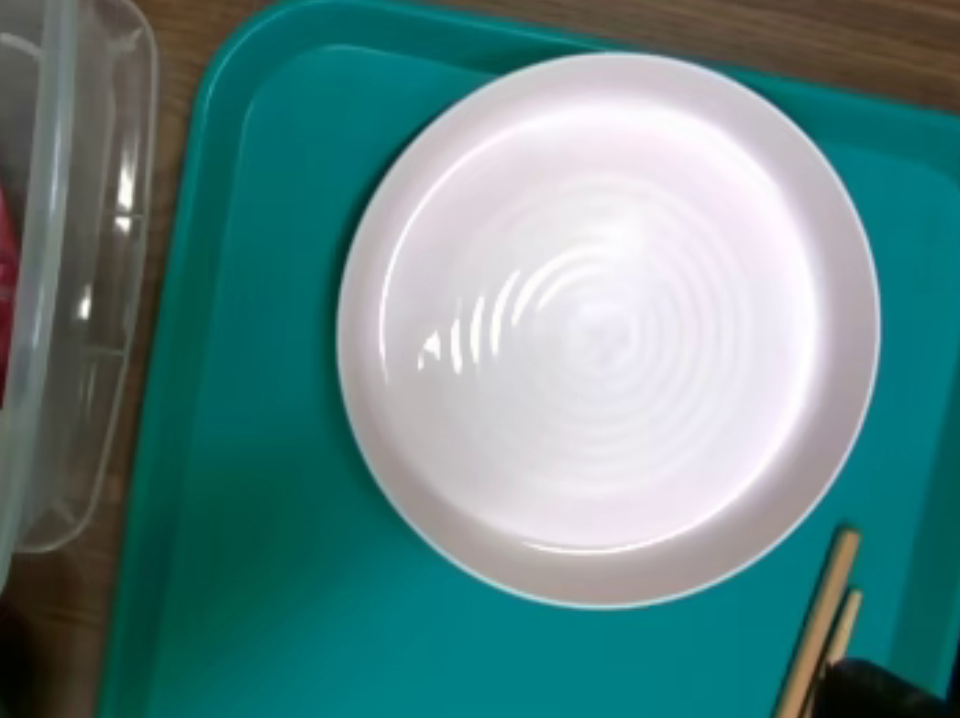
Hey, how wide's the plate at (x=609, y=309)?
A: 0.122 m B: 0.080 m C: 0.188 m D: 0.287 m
C
